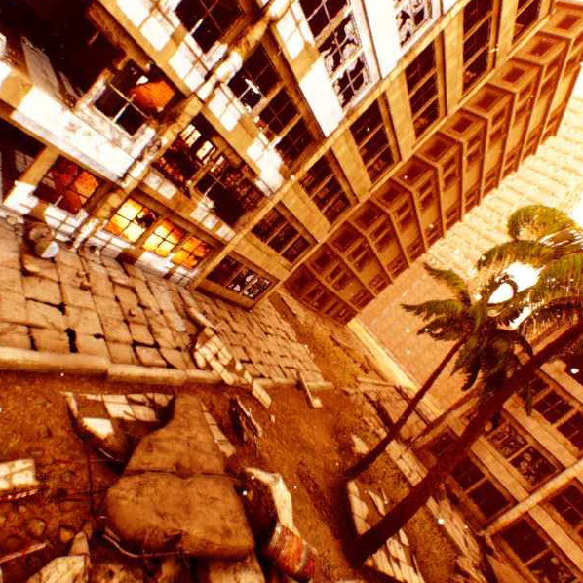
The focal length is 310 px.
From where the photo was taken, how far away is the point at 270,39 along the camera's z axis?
8.95 m

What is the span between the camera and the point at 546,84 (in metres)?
32.1

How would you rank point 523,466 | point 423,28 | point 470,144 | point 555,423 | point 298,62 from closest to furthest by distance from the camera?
point 298,62
point 423,28
point 555,423
point 523,466
point 470,144

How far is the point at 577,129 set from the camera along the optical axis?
69478mm

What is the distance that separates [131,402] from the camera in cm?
689

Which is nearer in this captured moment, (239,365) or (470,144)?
(239,365)

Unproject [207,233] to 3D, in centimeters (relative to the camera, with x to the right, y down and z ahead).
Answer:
(-343, -235, 1252)

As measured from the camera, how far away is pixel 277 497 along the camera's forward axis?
6217mm

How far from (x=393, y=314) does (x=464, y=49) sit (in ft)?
181

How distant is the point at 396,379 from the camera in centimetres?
4467

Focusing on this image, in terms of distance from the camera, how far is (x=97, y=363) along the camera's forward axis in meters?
6.67

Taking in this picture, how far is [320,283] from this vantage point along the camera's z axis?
32.8 meters

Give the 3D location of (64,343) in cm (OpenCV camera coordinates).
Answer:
(-493, 113, 668)

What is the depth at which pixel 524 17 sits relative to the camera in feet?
47.4

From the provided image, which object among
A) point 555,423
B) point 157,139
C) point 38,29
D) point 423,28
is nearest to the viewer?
point 157,139

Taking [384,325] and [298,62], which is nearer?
[298,62]

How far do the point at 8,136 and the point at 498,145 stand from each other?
4138 cm

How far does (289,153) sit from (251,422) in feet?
57.8

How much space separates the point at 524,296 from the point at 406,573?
392 inches

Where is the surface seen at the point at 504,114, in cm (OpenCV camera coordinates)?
(2043, -1699, 3017)

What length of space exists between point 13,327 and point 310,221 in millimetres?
12226

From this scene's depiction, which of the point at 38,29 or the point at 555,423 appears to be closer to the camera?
the point at 38,29

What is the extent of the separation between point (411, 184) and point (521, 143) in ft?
56.7
